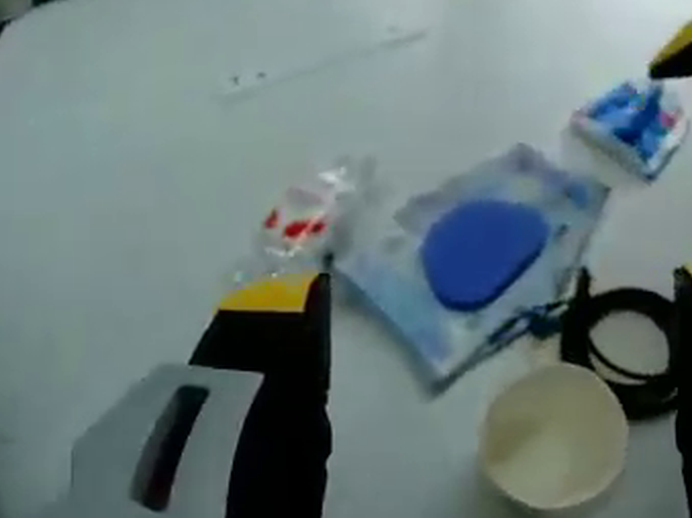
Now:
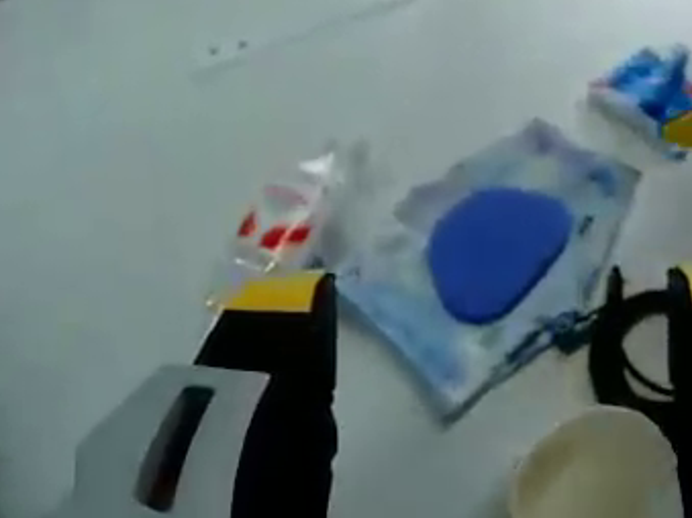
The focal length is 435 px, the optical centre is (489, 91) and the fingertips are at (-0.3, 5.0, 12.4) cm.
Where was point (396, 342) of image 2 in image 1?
[394, 321]
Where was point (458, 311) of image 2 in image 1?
[446, 299]
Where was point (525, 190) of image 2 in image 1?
[510, 203]
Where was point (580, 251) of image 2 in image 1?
[555, 254]
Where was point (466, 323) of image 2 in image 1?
[453, 309]
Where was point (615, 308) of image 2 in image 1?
[583, 303]
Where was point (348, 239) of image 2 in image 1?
[354, 238]
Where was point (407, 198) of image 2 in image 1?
[406, 206]
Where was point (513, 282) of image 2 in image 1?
[495, 277]
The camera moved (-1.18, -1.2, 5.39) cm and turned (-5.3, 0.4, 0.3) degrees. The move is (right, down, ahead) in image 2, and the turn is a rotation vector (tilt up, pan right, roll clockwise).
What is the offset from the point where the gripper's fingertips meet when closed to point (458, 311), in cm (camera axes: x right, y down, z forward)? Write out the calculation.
Match in image 1: (446, 299)
Lens distortion: large, but it has little effect on this depth
Without the rotation = (446, 299) rotated by (5.3, -0.4, -0.3) degrees = (446, 252)
Parallax in y = 252 − 311 = -59 px
Pixels from centre = 252 − 91 = 161 px
Depth = (focal length × move down − pixels from centre × move ahead) / parallax = (435 × (-1.2) − 161 × 5.39) / (-59) = (-522 − 867.79) / (-59) = -1389.79 / (-59) = 23.6 cm
Right of the camera ≈ -1.9 cm
Down from the camera ≈ 13.2 cm
From the fingertips = (right, down, depth) − fingertips = (-1.9, 13.2, 23.6) − (-0.3, 5.0, 12.4) = (-1.6, 8.2, 11.2) cm
Is that point where the fingertips would close? no
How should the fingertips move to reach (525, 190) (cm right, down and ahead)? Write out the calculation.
Match in image 1: (510, 203)
Lens distortion: small
Without the rotation = (510, 203) rotated by (5.3, -0.4, -0.3) degrees = (507, 161)
Parallax in y = 161 − 190 = -29 px
Pixels from centre = 161 − 91 = 70 px
Depth = (focal length × move down − pixels from centre × move ahead) / parallax = (435 × (-1.2) − 70 × 5.39) / (-29) = (-522 − 377.3) / (-29) = -899.3 / (-29) = 31.0 cm
Right of the camera ≈ 2.6 cm
Down from the camera ≈ 7.3 cm
From the fingertips = (right, down, depth) − fingertips = (2.6, 7.3, 31.0) − (-0.3, 5.0, 12.4) = (2.9, 2.3, 18.6) cm
Is that point where the fingertips would close? no
